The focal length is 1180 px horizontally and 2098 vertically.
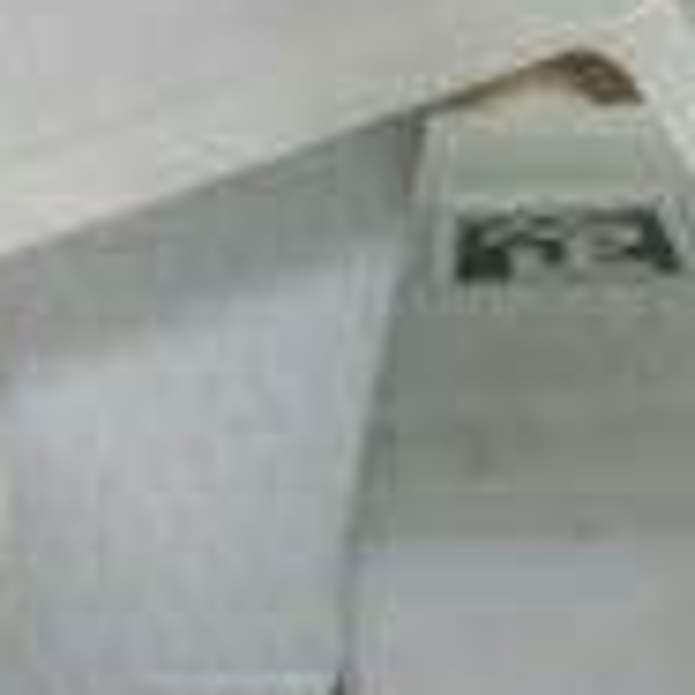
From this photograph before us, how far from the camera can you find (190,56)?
0.538 ft

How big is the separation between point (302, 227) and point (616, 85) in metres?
0.055

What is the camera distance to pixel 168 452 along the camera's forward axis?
0.201 metres

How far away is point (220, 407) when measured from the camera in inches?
7.84

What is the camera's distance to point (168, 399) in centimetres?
20.0

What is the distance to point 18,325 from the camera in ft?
0.656

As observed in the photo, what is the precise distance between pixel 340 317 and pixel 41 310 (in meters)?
0.047

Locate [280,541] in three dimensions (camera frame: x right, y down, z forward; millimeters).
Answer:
(-11, 18, 202)

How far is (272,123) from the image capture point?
0.165m

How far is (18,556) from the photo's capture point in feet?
0.676

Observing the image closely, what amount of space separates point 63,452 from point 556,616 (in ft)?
0.492

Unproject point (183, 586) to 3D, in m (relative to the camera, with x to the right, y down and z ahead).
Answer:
(-0.027, 0.022, 0.204)

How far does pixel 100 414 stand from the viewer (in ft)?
0.660

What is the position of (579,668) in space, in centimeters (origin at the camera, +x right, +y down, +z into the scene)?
(1.3, 1.0, 6.4)

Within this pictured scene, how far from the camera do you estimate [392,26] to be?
161 millimetres

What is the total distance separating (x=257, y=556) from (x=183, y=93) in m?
0.055

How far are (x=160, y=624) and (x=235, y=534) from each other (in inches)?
0.60
